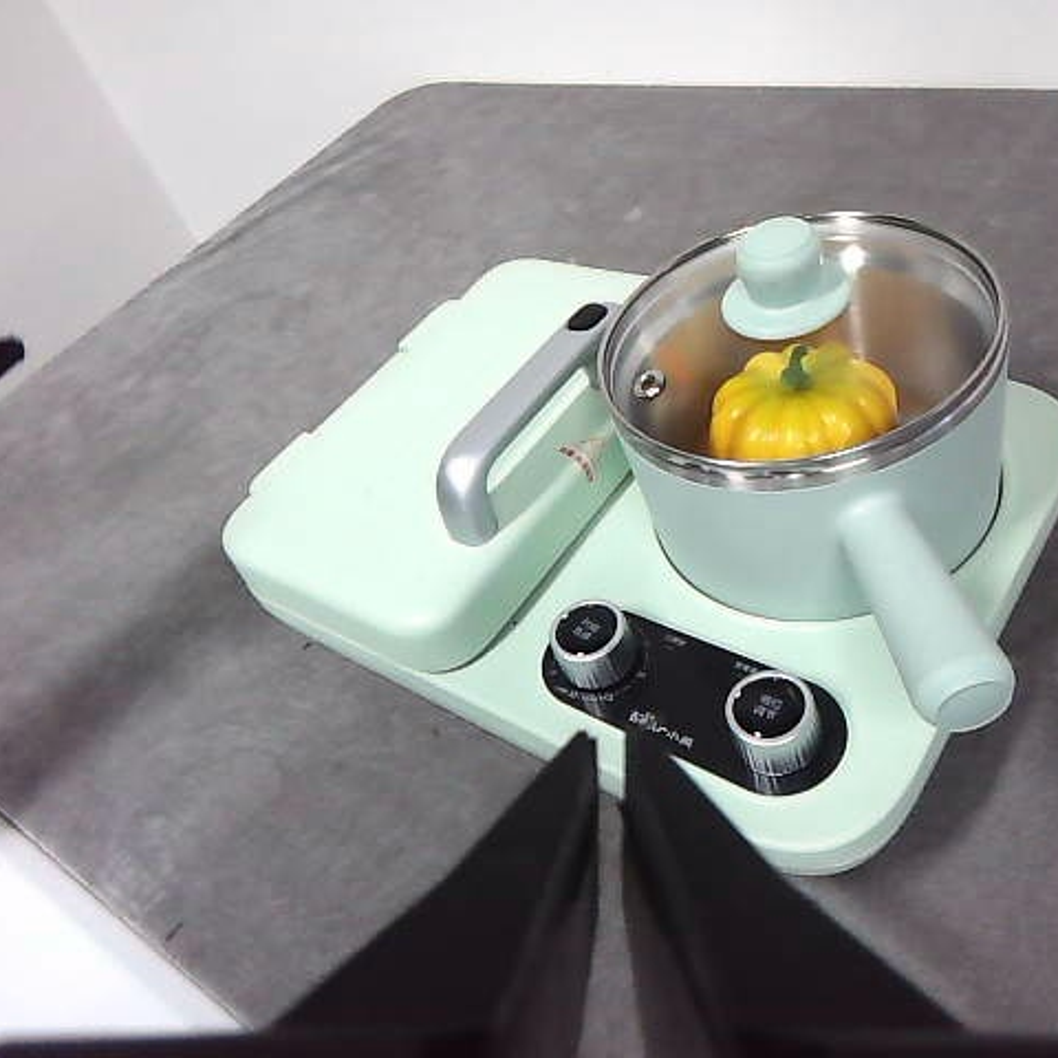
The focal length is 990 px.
The lid seen at x=880, y=285: how wide (metres)? Just the number.

0.101

What would the lid seen at x=880, y=285 measure tip to tip (metres)? Just the number.

0.155

How far is the pumpkin seen at x=801, y=402 from the lid seen at x=880, y=285 (metres)? Just the number.

0.059

